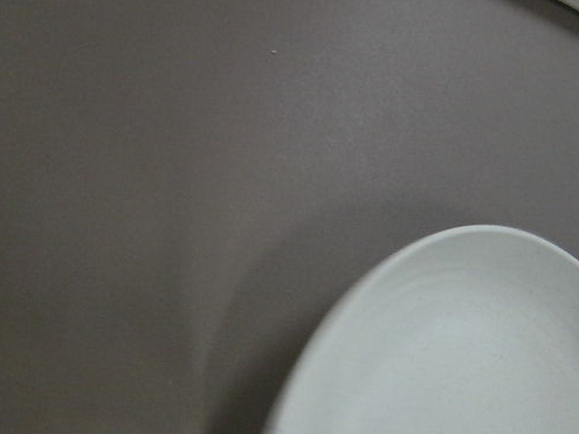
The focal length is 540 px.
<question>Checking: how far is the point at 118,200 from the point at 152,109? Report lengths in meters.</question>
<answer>0.043</answer>
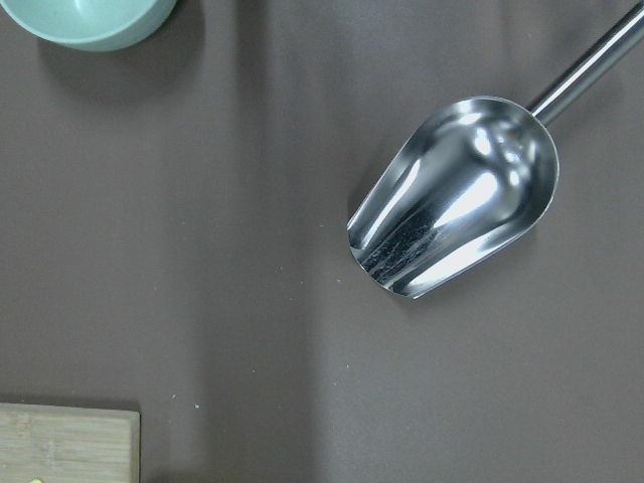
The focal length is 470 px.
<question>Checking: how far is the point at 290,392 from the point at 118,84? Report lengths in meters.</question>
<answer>0.270</answer>
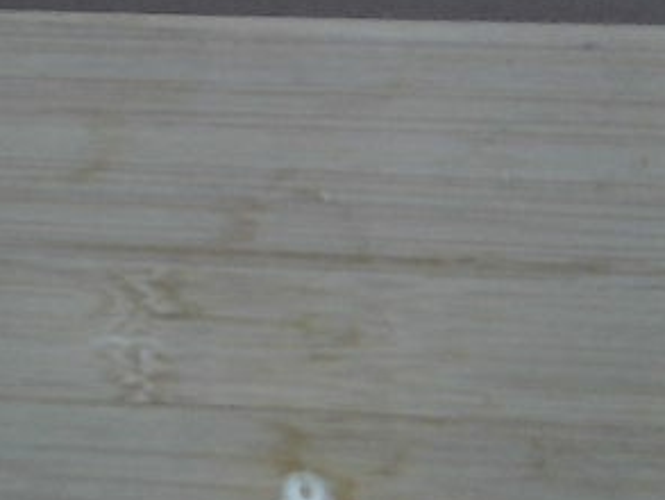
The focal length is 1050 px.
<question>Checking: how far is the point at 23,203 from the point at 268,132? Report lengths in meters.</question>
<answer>0.041</answer>
